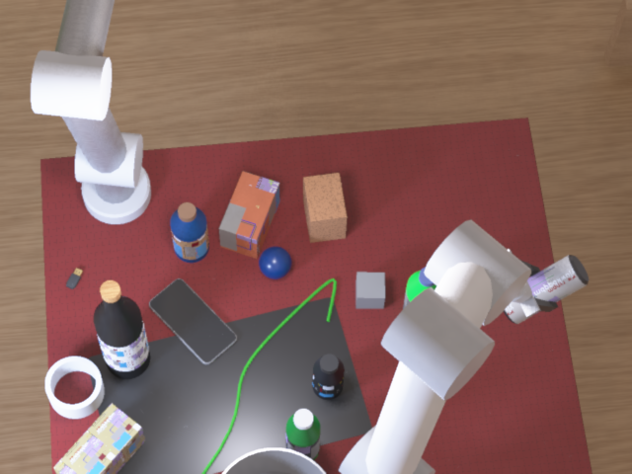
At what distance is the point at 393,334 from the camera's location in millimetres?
2087

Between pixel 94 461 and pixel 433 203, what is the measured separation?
0.753 meters

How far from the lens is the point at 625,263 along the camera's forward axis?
366.0 cm

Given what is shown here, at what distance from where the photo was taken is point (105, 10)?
2376 mm

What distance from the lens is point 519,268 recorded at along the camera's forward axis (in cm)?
220.6

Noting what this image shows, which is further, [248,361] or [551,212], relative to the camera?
[551,212]

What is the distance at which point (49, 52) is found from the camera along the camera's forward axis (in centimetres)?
231.8

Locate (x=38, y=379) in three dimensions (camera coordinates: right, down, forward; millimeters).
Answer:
(-606, 311, 3524)

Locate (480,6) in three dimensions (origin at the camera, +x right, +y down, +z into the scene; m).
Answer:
(0.401, -0.562, 3.939)

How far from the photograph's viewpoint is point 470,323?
2.096 metres

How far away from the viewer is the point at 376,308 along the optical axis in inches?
109.18

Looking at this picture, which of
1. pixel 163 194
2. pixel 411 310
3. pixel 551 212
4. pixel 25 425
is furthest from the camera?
pixel 551 212

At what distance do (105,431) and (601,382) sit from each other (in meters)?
1.349

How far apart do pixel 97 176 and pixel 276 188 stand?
0.308 metres

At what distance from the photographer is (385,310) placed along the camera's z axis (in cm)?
277.2

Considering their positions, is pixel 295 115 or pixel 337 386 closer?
pixel 337 386

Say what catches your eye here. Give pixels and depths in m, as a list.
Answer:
- ball [275,263]: 2.747 m

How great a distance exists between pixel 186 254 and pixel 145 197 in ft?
0.431
